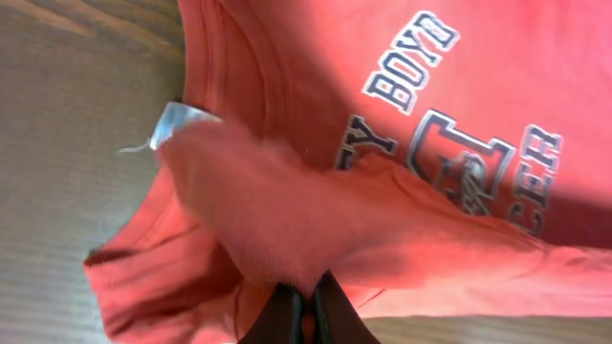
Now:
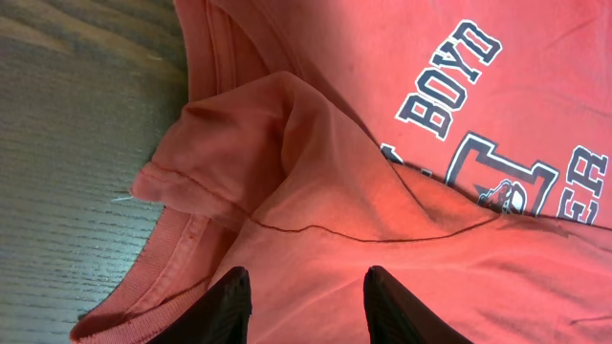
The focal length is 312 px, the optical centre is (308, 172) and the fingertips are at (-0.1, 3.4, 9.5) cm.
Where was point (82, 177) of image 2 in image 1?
[103, 139]
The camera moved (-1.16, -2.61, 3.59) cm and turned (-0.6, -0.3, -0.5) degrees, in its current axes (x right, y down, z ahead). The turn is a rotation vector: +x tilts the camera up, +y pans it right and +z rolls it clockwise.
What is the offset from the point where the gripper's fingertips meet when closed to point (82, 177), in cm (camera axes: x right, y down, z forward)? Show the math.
Same point in image 1: (103, 139)
Lens distortion: small
Without the rotation = (103, 139) rotated by (0.6, 0.3, 0.5) degrees = (105, 134)
Parallax in y = 134 − 177 = -43 px
Pixels from centre = 134 − 172 = -38 px
Depth = (focal length × move down − pixels from centre × move ahead) / parallax = (312 × (-2.61) − (-38) × 3.59) / (-43) = (-814.32 − (-136.42)) / (-43) = -677.9 / (-43) = 15.8 cm
Right of the camera ≈ -11.6 cm
Down from the camera ≈ 0.2 cm
Offset = (right, down, depth) − fingertips = (-11.6, 0.2, 15.8) − (-0.1, 3.4, 9.5) = (-11.5, -3.2, 6.3) cm
Between the fingers? no
